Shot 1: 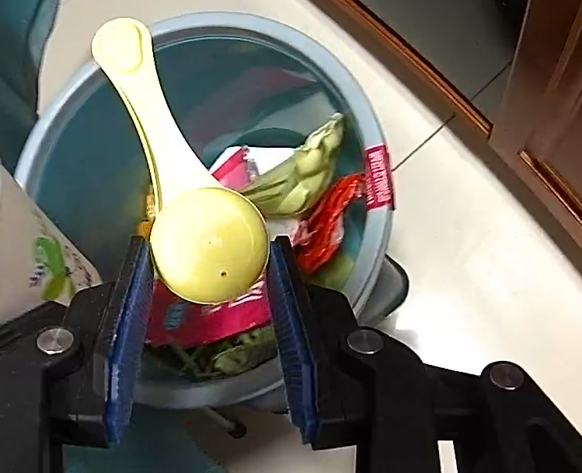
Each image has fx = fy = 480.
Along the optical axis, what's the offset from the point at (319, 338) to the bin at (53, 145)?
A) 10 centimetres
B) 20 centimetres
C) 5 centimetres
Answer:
B
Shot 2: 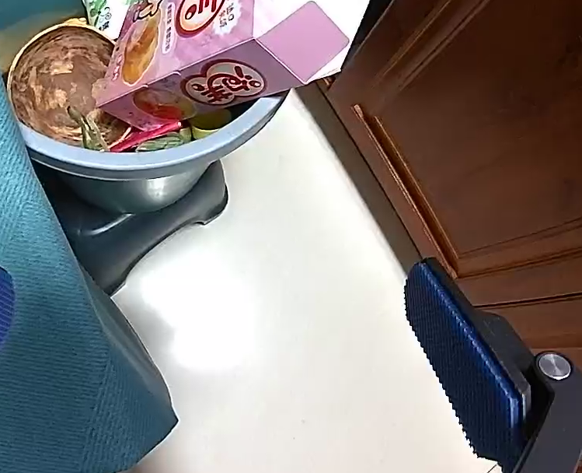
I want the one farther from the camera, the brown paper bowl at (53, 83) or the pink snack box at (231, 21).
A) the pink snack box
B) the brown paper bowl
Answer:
B
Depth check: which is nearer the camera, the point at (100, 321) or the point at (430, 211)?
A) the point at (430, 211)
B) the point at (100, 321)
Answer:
B
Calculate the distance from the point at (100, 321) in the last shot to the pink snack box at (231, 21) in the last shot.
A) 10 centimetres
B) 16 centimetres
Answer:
B
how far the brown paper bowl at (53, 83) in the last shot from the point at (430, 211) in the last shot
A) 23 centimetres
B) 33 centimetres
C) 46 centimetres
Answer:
C
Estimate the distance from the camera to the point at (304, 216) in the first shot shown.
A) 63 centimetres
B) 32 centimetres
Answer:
B
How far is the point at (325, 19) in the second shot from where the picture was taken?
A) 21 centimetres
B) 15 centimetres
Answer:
A
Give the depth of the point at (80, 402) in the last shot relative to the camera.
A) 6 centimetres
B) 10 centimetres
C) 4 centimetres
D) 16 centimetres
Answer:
D
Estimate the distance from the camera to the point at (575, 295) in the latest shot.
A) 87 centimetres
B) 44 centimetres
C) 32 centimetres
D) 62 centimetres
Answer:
B
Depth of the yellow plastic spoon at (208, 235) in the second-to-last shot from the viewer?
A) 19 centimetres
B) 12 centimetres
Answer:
B
